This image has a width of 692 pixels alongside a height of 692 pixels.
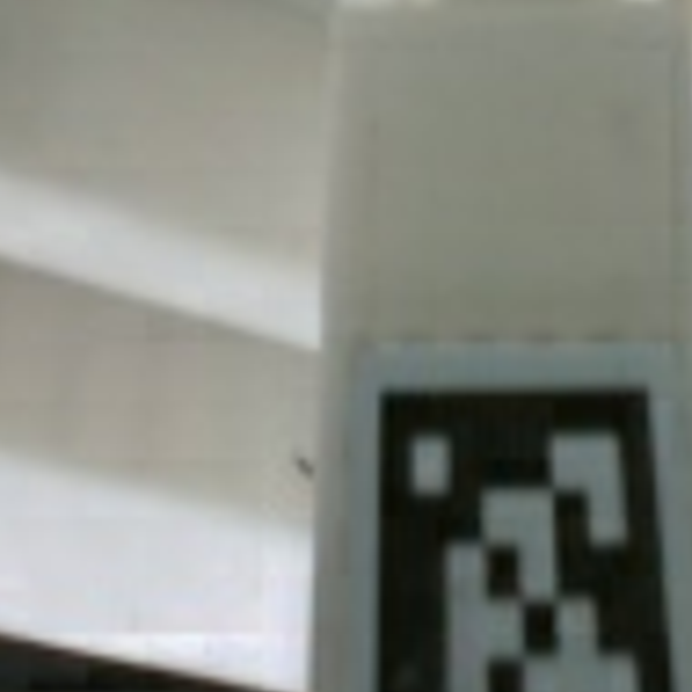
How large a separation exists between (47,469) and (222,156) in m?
0.032

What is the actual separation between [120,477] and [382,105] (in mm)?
69

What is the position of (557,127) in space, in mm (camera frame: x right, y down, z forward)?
(15, -9, 80)

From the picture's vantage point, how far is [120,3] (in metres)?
0.136

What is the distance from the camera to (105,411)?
0.144 meters

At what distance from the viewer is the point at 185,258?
12.5 centimetres

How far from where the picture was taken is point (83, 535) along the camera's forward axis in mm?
146

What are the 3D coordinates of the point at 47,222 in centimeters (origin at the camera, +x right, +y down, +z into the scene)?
(-3.1, -0.7, 12.4)

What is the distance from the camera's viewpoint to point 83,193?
12.3 centimetres

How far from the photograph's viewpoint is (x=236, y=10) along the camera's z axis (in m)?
0.140

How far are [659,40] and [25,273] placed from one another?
0.091m

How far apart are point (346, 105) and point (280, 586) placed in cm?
6.9

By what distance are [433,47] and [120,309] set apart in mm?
74

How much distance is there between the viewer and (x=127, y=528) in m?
0.145

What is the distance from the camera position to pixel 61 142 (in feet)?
0.411

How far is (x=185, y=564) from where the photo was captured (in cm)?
14.8

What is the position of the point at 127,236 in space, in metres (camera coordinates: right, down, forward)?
(-0.023, -0.007, 0.124)
